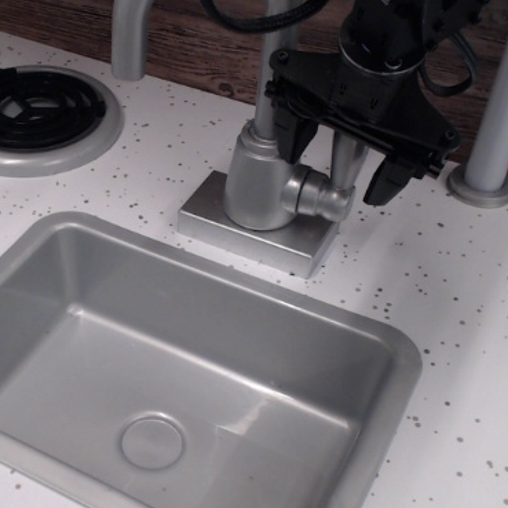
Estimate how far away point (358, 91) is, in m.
0.402
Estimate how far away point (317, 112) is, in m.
0.443
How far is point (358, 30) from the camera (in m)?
0.375
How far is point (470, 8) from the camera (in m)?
0.354
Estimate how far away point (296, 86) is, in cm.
43.7
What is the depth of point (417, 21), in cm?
35.4
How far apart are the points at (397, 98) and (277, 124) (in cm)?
6.5
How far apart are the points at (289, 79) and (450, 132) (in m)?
0.086
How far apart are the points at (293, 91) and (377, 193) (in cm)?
7.3
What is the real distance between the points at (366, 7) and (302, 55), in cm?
7.1
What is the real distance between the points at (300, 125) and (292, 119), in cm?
2.0
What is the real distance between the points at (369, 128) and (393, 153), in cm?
1.8
